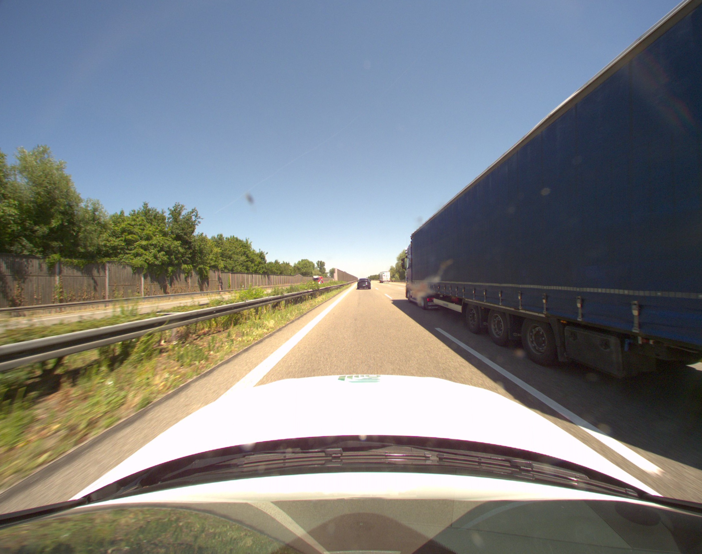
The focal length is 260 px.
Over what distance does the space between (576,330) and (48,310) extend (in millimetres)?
31766

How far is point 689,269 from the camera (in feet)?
7.82

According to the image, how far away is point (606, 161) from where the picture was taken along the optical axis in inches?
125

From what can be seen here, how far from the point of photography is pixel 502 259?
5.49 metres

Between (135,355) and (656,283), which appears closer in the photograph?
(656,283)

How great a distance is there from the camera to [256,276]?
5882 cm

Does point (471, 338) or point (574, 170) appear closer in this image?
point (574, 170)

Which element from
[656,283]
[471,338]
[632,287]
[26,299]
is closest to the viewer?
[656,283]

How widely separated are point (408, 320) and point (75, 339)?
8135 mm

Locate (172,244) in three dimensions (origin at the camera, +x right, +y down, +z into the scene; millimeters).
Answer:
(-23902, -3937, 34243)

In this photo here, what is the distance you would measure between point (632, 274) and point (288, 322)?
8.67m

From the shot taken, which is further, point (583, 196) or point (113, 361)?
point (113, 361)

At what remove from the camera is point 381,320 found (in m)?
9.42

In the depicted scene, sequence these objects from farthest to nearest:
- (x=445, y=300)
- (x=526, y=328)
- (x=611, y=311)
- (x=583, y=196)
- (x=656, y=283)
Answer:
(x=445, y=300) > (x=526, y=328) > (x=583, y=196) > (x=611, y=311) > (x=656, y=283)

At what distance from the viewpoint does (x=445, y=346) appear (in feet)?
19.1

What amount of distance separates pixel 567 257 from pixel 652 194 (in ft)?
4.05

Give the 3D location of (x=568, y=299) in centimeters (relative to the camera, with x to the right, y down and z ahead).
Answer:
(304, 33, 376)

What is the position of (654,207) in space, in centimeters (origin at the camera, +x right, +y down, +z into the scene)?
(301, -67, 265)

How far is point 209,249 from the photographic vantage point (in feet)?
131

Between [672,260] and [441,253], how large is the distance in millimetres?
7224

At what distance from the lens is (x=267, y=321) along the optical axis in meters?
8.91

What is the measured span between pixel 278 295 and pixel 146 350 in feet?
24.1

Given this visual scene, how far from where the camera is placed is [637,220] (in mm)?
2820
